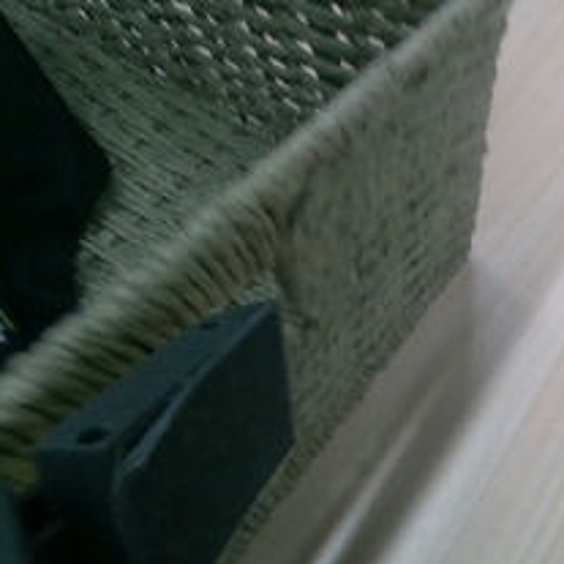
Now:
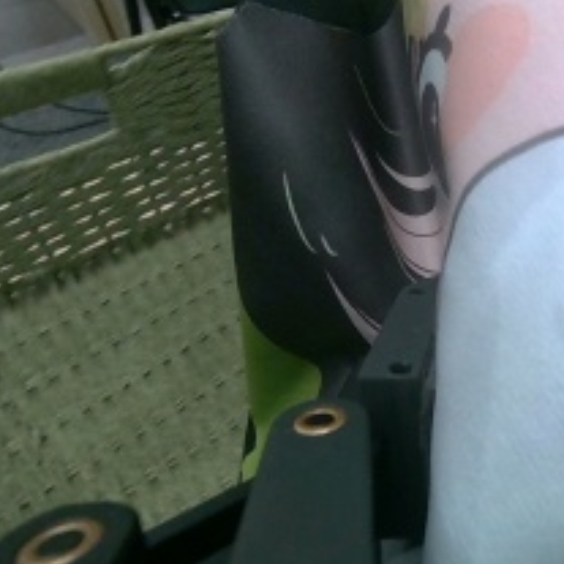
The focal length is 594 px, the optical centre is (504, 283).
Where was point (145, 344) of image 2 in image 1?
out of view
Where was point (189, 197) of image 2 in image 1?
out of view
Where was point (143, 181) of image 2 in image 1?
out of view
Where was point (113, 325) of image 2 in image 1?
out of view
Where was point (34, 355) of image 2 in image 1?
out of view
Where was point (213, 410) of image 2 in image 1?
out of view
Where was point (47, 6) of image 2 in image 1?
out of view
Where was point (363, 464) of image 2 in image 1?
on the gripper
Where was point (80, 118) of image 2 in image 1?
out of view
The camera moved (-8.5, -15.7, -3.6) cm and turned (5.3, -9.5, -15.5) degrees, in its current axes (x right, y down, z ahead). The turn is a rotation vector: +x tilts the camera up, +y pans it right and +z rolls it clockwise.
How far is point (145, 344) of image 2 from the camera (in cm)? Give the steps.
Match in image 1: out of view, so can't triangulate
Depth by eye ≈ 31.0 cm
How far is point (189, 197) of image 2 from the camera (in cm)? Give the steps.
Match in image 1: out of view, so can't triangulate
Depth by eye ≈ 35.3 cm
